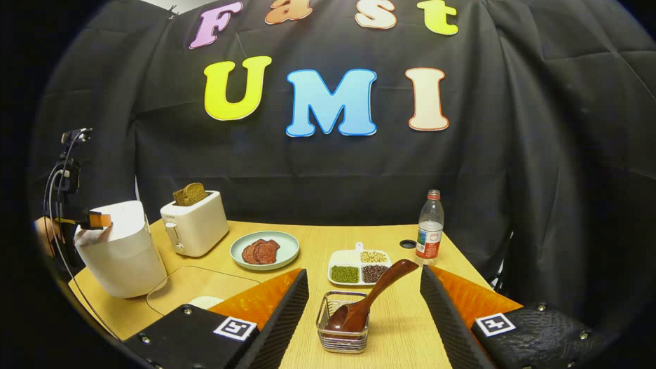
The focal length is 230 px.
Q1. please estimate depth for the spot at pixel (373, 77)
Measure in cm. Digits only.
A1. 77.6

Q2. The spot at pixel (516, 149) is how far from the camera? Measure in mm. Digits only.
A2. 575

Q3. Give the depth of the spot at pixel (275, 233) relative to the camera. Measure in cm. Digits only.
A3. 70.1

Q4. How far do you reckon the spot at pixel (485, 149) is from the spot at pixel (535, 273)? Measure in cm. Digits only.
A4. 55.3

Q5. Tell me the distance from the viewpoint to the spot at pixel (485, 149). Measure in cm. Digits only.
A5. 68.6

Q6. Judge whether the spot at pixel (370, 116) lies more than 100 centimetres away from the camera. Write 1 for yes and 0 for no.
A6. 0

